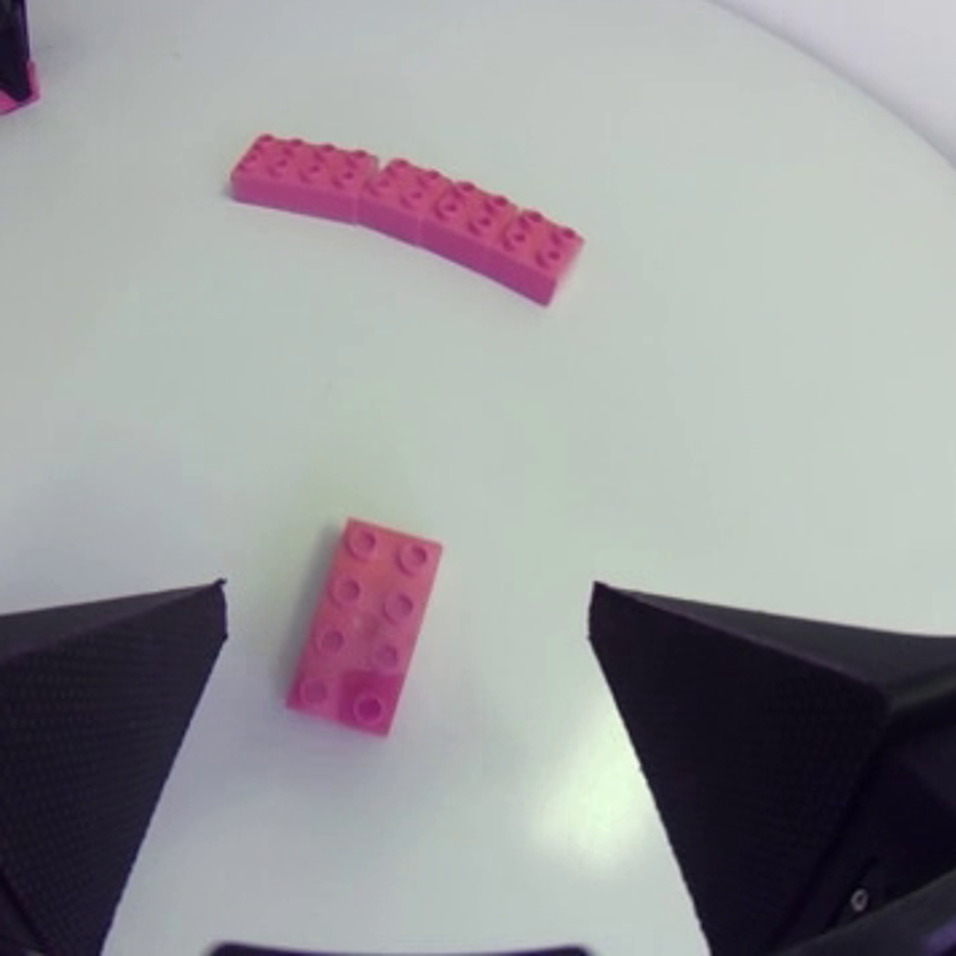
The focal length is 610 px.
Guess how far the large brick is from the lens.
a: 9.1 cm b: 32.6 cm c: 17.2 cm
c
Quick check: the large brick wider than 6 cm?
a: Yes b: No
b
